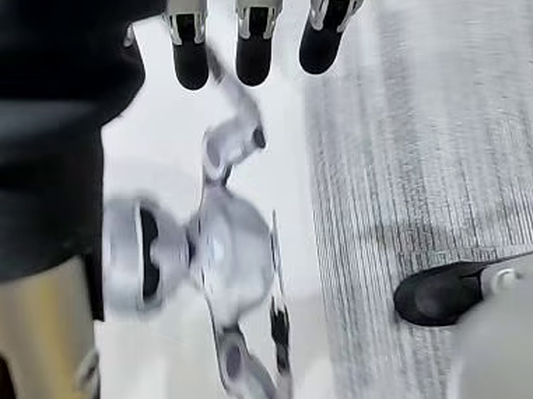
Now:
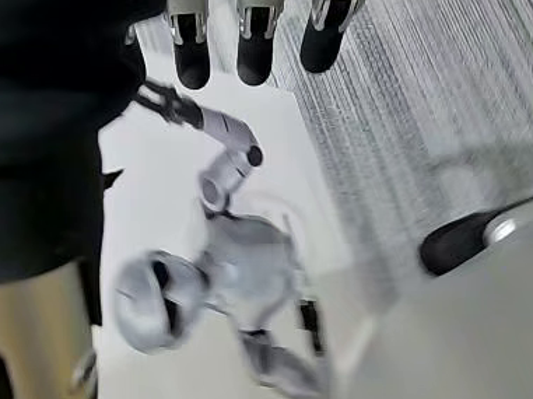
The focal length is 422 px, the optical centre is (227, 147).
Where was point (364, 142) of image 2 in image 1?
[361, 163]
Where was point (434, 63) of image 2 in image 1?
[452, 101]
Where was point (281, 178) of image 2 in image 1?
[272, 177]
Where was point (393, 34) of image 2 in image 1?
[419, 62]
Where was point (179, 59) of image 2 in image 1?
on the gripper
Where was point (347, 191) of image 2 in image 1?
[330, 209]
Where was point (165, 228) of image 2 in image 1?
[165, 177]
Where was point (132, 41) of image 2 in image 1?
on the gripper
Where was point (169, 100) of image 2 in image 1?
hidden
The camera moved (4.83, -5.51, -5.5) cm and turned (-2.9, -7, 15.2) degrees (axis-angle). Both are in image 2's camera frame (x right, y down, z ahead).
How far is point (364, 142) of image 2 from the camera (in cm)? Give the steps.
Match in image 1: (361, 163)
Lens distortion: small
With the camera's turn undone = (361, 163) rotated by (2.9, 7, -15.2) degrees = (417, 98)
Parallax in x = 417 - 364 = 53 px
Pixels from centre = 417 - 227 = 190 px
Depth = (focal length * move right - pixels from centre * move ahead) / parallax = (422 * 4.83 - 190 * (-5.5)) / 53 = (2038.26 - (-1045)) / 53 = 3083.26 / 53 = 58.2 cm
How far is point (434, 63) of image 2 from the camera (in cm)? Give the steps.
Match in image 1: (452, 101)
Lens distortion: small
With the camera's turn undone = (452, 101) rotated by (2.9, 7, -15.2) degrees = (500, 5)
Parallax in x = 500 - 434 = 66 px
Pixels from centre = 500 - 227 = 273 px
Depth = (focal length * move right - pixels from centre * move ahead) / parallax = (422 * 4.83 - 273 * (-5.5)) / 66 = (2038.26 - (-1501.5)) / 66 = 3539.76 / 66 = 53.6 cm
